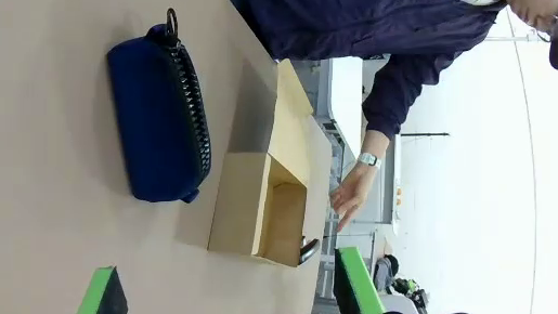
<question>How far does the camera sit from the box (mm)?</question>
<answer>665 mm</answer>
<question>Looking at this photo, what's the depth of the dark pouch (mm)?</question>
<answer>454 mm</answer>
<question>What's the biggest dimension of the dark pouch (mm)?</question>
<answer>202 mm</answer>
